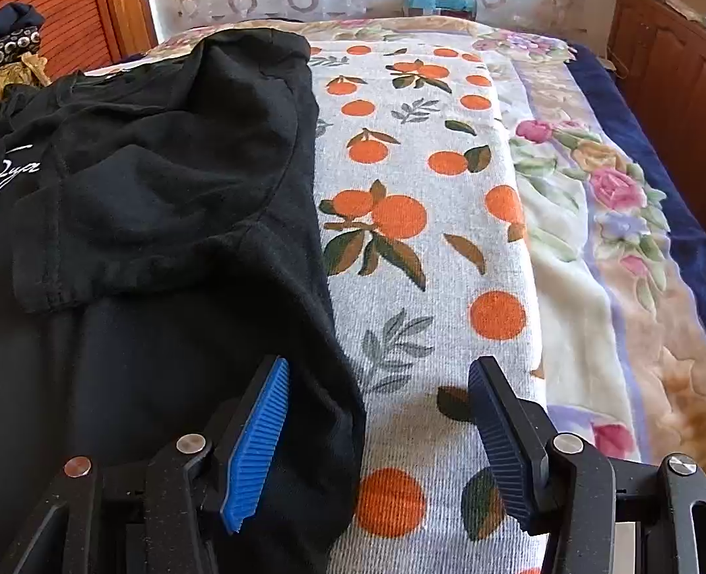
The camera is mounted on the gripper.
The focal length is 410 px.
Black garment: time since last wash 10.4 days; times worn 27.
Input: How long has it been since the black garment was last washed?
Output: The black garment was last washed 10.4 days ago.
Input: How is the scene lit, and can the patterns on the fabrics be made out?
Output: The scene is lit by what looks like soft daylight, and the fabric patterns are clear enough to make out.
Input: Please report the distance between the lens and the floral blanket at (614, 234).
Output: 51.8 cm
Input: What distance is the spot at (435, 201) from the camera at?
Output: 19.4 cm
Input: Please report the distance between the lens and the spot at (613, 71).
Output: 146.2 cm
Input: Calculate the distance from the spot at (352, 211) to the floral blanket at (614, 234).
Output: 50.6 cm
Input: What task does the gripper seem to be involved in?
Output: Folding a garment
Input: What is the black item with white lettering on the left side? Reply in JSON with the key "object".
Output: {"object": "shirt"}
